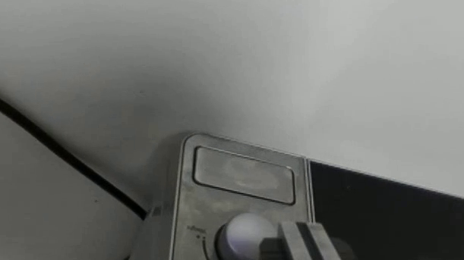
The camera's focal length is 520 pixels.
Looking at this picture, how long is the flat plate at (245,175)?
Around 0.060 m long.

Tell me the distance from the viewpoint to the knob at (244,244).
Close to 0.251 m.

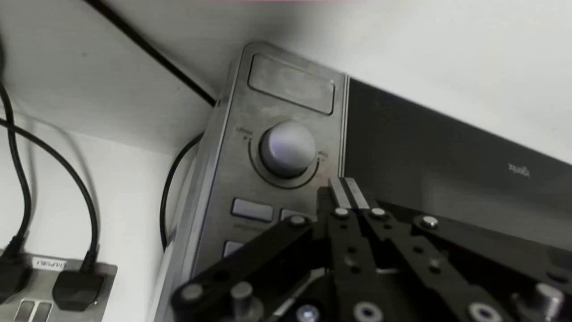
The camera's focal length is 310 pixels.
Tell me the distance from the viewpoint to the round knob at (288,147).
Close to 0.170 m.

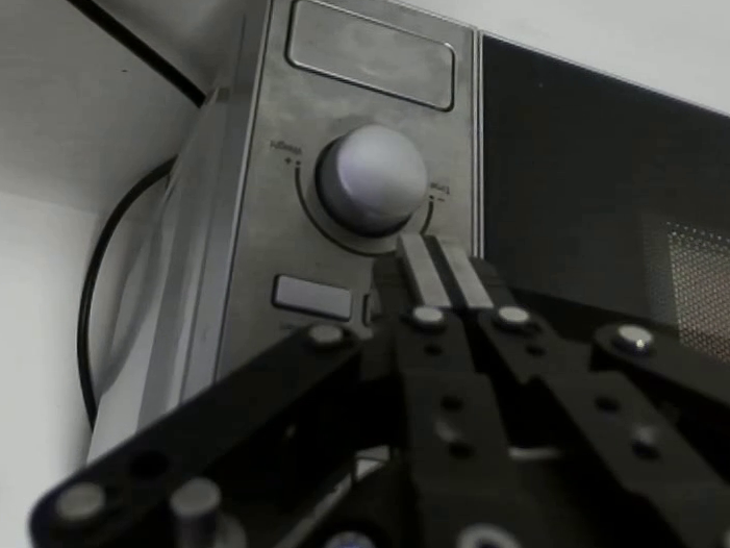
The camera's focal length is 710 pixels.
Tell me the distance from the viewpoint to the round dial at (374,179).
Close to 0.203 m.

